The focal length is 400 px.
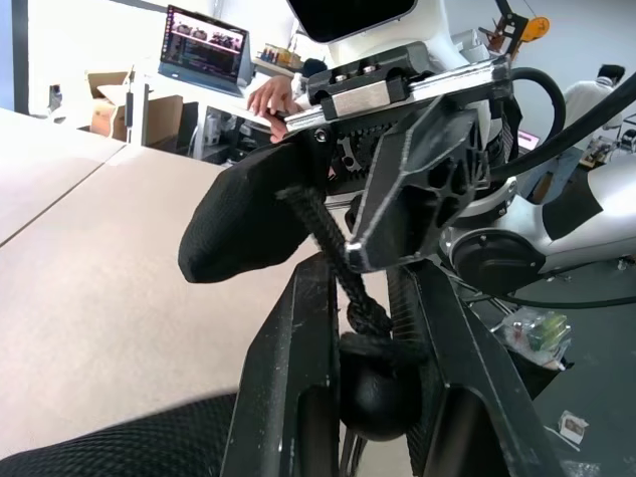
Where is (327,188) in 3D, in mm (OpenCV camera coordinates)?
(3, -19, 146)

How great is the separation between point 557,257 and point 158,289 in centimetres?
29.8

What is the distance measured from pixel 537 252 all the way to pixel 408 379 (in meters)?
0.247

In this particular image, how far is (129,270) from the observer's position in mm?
328

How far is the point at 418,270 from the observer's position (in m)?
0.081

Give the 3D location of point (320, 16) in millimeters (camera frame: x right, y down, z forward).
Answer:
(1, -68, 121)

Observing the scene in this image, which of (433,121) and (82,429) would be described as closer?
(433,121)

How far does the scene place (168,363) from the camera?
256mm

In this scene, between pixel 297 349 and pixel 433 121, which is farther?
pixel 433 121

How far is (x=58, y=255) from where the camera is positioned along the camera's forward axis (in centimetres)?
32.3

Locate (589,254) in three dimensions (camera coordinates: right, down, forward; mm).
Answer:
(184, 11, 265)

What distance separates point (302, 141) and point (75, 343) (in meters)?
0.213

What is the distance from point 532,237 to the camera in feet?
0.892

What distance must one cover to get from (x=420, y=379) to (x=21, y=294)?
11.95 inches

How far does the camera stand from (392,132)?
0.091 m

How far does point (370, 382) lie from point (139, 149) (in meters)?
0.613

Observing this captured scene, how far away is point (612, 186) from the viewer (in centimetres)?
25.6

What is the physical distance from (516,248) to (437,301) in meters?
0.233

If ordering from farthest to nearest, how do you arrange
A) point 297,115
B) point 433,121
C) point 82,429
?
point 82,429 > point 297,115 > point 433,121

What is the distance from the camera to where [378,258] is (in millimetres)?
69

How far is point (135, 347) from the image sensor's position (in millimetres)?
259

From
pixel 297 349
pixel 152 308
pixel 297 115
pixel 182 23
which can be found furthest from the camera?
pixel 182 23
